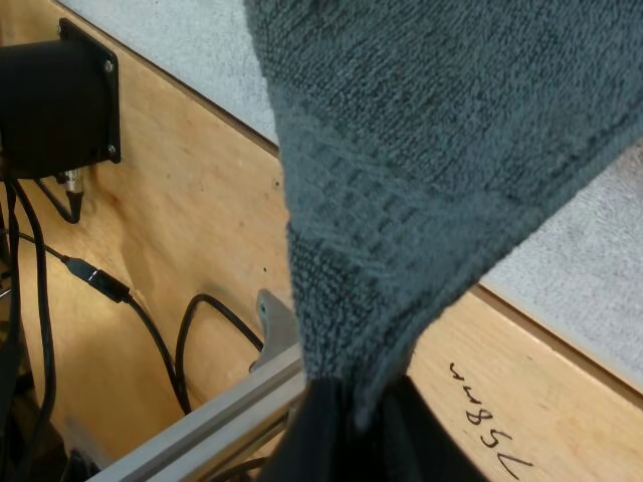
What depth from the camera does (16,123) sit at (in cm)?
43.2

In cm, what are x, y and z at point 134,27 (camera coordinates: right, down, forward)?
(-13.3, -15.3, 42.2)

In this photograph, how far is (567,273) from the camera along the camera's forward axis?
0.233 m

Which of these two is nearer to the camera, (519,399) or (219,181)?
(519,399)

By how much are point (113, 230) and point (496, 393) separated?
416mm

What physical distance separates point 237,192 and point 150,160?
10.9 centimetres

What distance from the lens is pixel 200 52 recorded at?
0.379 m

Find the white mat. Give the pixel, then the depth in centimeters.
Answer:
(583, 270), 22.8 centimeters

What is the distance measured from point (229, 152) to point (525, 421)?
0.239 m

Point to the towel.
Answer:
(421, 150)

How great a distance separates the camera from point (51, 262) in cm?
75.2

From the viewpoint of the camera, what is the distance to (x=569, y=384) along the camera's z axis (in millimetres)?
258

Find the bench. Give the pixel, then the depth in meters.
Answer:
(201, 252), 0.477 meters

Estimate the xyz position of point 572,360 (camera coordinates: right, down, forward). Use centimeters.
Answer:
(9.9, 4.5, 25.2)

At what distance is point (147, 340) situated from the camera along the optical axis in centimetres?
63.4

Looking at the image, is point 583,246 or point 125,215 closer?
point 583,246

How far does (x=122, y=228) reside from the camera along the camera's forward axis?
567 mm

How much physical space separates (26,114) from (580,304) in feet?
1.263

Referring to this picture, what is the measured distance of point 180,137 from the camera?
1.419ft

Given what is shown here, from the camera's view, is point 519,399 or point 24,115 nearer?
point 519,399
